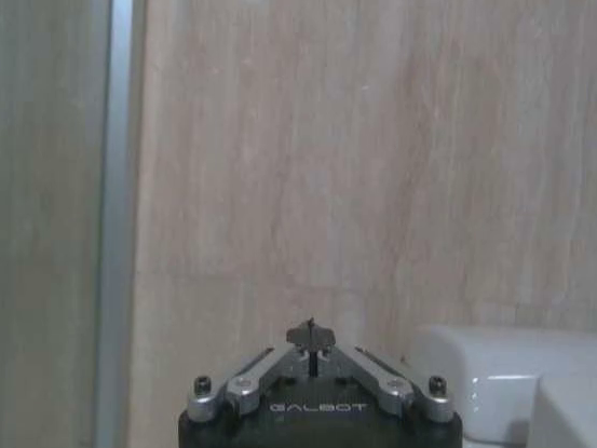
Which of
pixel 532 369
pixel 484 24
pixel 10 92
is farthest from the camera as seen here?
pixel 484 24

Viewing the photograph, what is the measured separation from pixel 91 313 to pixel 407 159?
443 mm

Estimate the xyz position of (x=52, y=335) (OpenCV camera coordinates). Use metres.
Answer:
(-0.289, 0.098, 0.407)

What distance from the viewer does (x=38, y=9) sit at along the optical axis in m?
0.396

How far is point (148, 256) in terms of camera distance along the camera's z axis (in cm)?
45.9

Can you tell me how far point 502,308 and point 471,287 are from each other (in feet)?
0.201

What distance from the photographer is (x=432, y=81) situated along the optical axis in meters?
0.508

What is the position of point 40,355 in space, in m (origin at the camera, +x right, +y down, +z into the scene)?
(-0.303, 0.116, 0.406)

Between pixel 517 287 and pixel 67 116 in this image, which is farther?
pixel 517 287

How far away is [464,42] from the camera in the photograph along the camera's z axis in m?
0.512

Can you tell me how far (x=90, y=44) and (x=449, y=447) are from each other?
0.463 metres

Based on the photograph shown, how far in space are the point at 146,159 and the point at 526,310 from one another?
1.937ft

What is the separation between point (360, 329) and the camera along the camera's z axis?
507 mm

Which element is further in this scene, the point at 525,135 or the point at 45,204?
the point at 525,135

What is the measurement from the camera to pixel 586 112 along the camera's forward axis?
21.79 inches

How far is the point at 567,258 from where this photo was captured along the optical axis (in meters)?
0.561

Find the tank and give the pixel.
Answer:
(530, 396)

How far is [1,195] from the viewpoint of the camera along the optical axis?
1.301 feet
